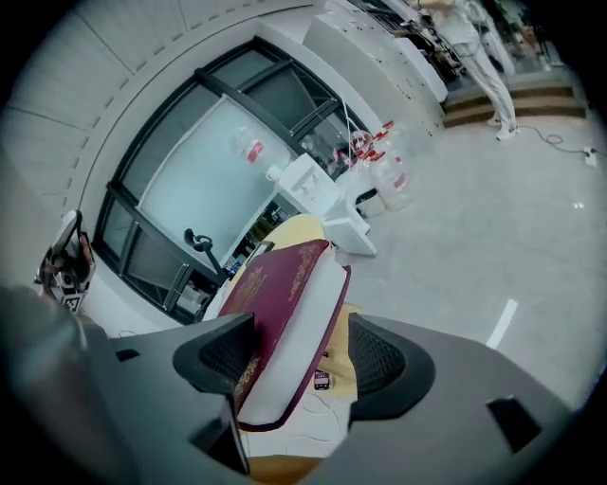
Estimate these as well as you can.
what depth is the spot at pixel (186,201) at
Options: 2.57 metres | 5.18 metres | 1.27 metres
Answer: 1.27 metres
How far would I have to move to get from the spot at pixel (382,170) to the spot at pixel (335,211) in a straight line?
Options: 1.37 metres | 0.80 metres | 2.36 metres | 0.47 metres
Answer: 0.47 metres
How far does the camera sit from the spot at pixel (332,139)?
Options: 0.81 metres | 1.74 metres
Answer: 1.74 metres
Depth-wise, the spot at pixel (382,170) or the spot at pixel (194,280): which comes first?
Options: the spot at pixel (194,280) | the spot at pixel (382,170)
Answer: the spot at pixel (382,170)
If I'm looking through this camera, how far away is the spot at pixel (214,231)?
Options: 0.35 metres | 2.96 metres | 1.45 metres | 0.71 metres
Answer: 1.45 metres
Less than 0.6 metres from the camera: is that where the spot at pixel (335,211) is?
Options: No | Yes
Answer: No
